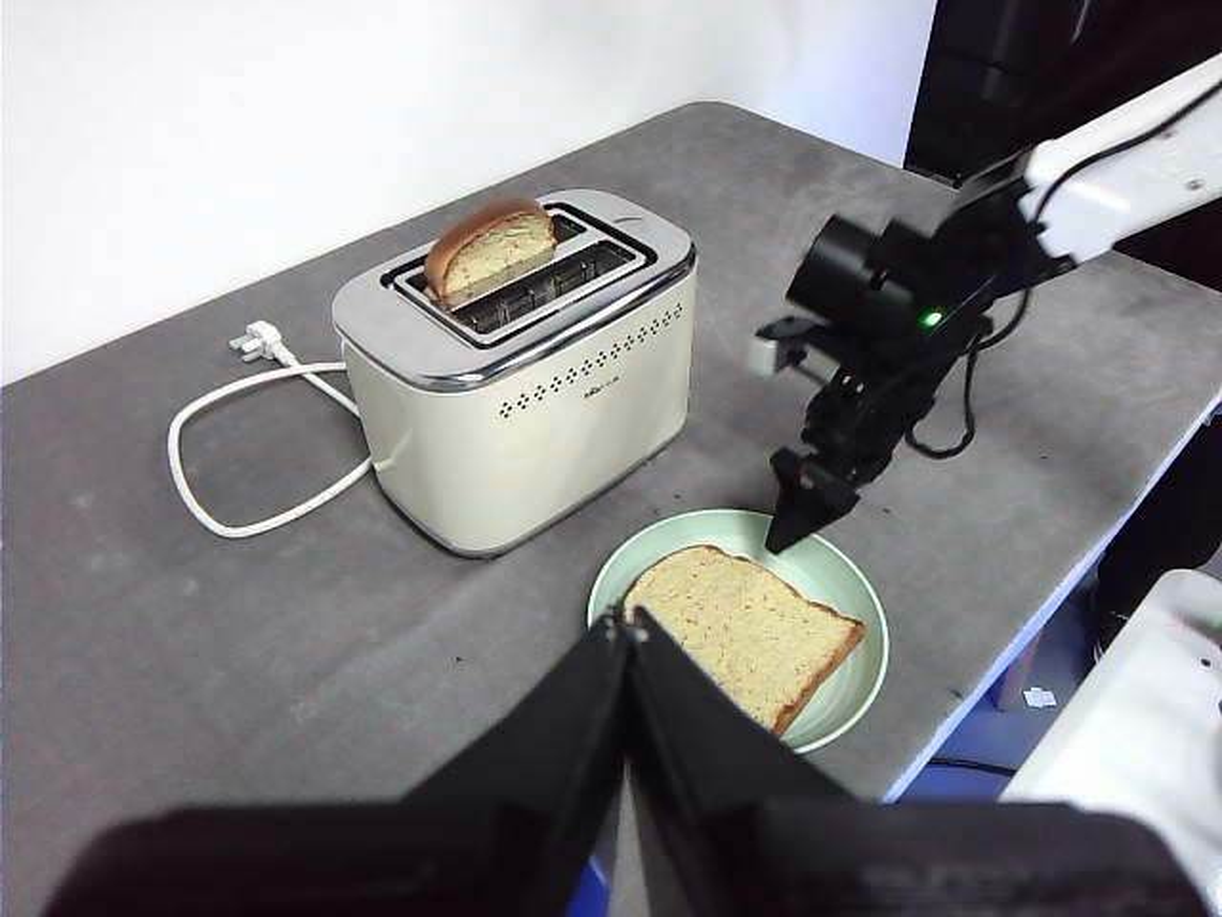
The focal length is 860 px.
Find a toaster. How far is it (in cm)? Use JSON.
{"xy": [506, 405], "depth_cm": 54.4}
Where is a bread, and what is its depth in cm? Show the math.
Location: (770, 644)
Endpoints: (669, 555), (820, 681)
Span in the image = sqrt((820 - 669)^2 + (681 - 555)^2) = 197 px
Real span: about 13.8 cm
Distance from the camera = focal length * real span / span in the image = 860 * 13.8 / 197 = 60.2 cm
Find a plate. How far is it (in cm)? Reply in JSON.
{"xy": [812, 564], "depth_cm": 62.7}
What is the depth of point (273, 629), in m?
0.607
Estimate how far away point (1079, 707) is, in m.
0.553
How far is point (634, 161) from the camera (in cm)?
112.8
